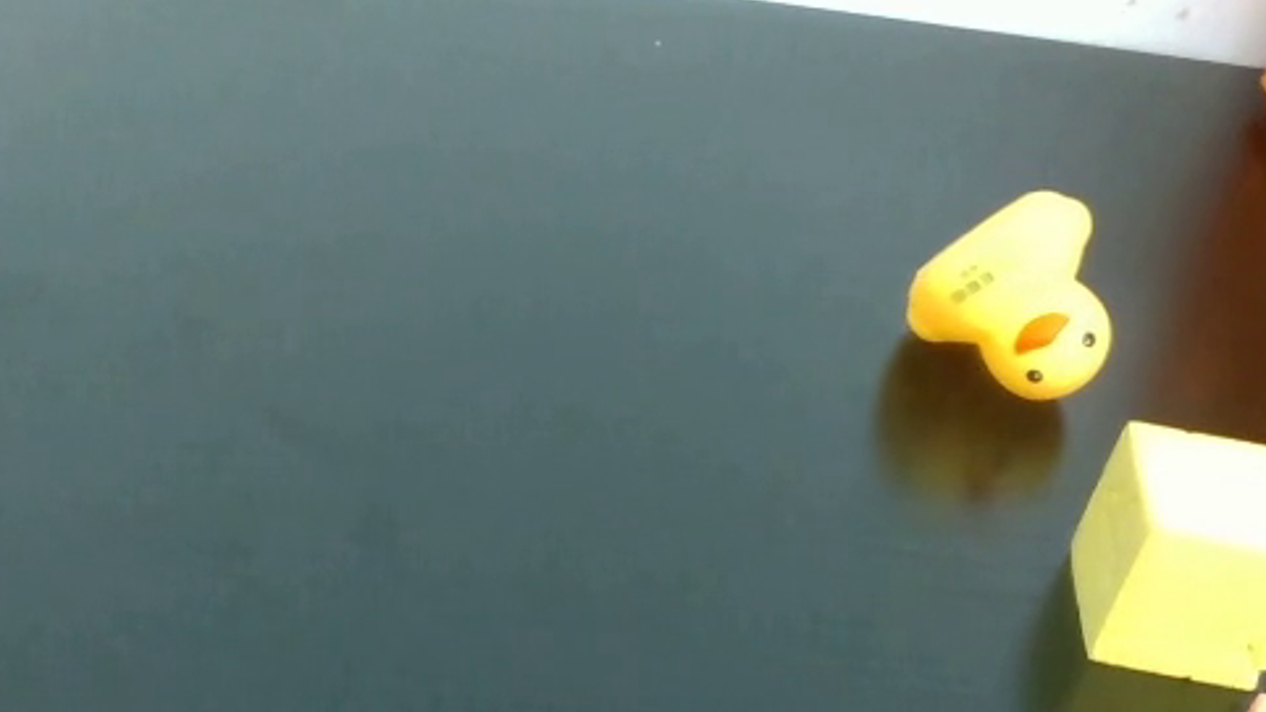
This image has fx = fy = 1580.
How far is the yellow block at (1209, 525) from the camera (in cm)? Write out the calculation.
Physical size ~ 4.9 cm
Edges: (1182, 675), (1225, 440)
Apparent size = sqrt((1225 - 1182)**2 + (675 - 440)**2) = 239 px
Distance = focal length * physical size / apparent size = 1580 * 4.9 / 239 = 32.4 cm
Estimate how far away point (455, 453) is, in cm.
35.3
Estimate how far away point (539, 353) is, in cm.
38.7
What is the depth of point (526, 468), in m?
0.352
